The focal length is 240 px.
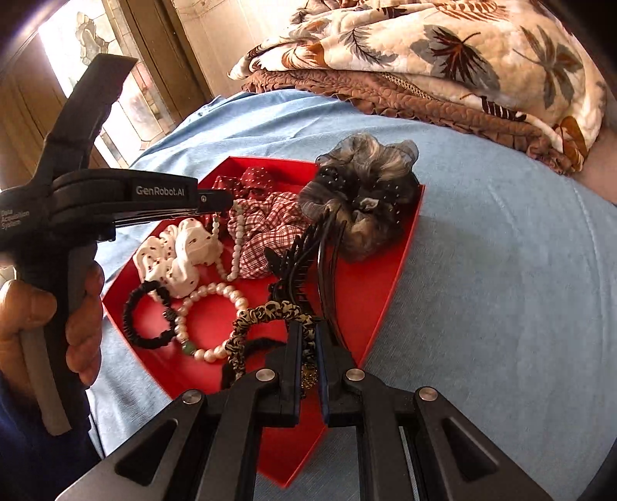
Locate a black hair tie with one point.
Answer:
(145, 316)

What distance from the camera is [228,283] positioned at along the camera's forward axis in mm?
194

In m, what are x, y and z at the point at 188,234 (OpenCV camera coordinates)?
(-0.098, -0.026, 0.183)

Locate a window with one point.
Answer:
(96, 46)

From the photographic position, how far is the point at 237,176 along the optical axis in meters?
0.281

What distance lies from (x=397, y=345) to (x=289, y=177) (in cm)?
20.1

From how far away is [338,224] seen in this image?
16.1cm

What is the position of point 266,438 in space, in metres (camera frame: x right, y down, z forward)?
(-0.025, 0.112, 0.123)

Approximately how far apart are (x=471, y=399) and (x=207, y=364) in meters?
0.190

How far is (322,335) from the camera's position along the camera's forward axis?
0.343 feet

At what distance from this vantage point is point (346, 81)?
360 millimetres

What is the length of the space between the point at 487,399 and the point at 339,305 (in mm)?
132

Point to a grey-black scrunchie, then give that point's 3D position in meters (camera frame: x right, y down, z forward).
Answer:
(363, 193), at (0.045, -0.056, 0.172)

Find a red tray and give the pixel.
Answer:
(401, 247)

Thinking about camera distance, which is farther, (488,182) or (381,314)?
(488,182)

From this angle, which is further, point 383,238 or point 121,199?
point 383,238

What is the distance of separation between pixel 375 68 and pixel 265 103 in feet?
0.859

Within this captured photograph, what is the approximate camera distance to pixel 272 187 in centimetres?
23.8

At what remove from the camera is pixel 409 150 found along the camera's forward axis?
0.149 meters

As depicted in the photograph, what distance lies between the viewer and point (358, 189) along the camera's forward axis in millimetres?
174

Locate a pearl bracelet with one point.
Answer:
(210,324)

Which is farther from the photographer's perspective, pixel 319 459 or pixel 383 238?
pixel 383 238

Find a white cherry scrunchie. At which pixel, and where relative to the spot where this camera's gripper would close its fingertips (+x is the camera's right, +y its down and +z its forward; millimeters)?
(177, 254), offset (-109, -46, 53)
